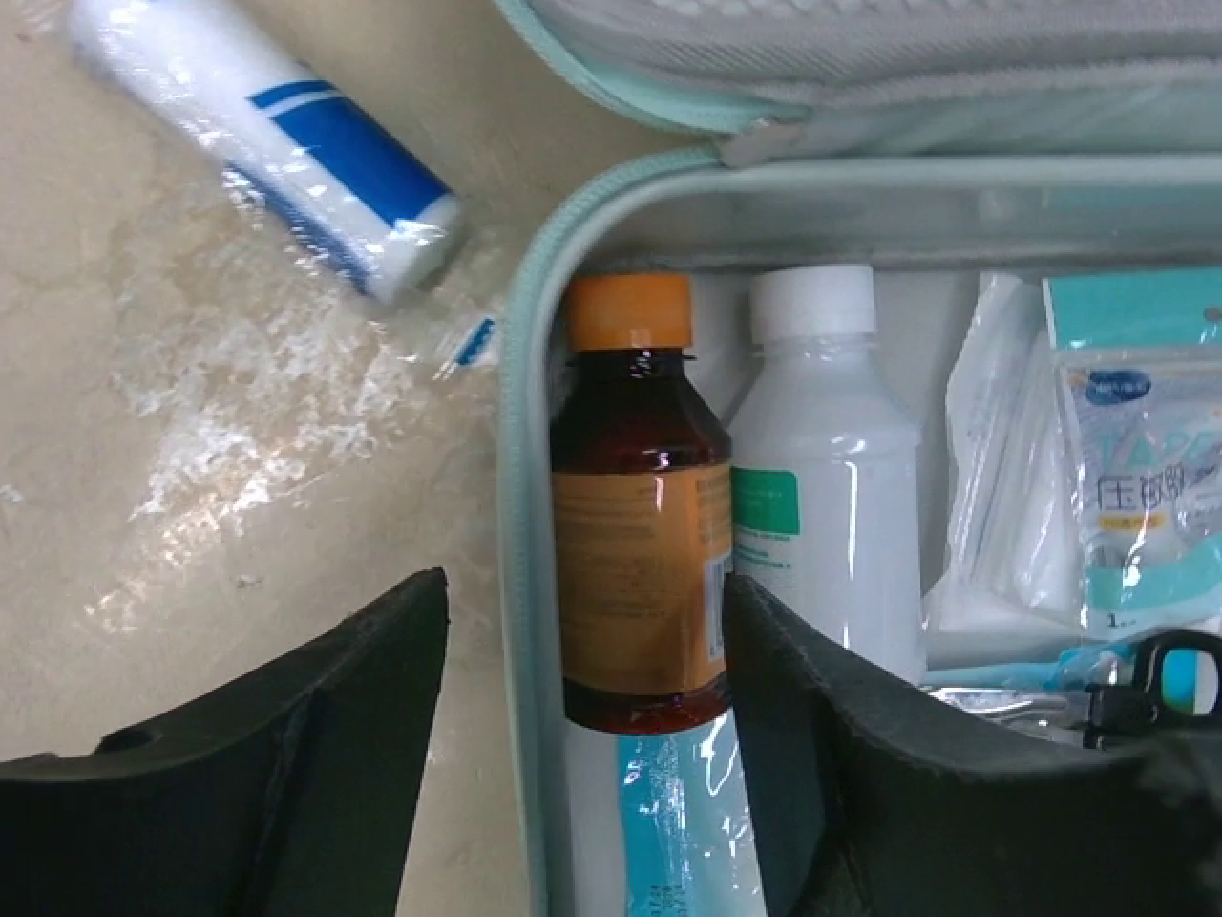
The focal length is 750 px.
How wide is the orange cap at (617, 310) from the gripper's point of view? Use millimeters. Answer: 15
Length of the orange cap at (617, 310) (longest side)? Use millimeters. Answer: 27
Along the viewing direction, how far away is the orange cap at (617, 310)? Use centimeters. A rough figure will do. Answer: 16
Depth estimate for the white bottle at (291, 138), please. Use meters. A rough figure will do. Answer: 0.16
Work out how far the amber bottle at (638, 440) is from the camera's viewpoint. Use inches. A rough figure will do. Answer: 6
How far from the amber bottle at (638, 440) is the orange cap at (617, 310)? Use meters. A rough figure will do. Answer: 0.03
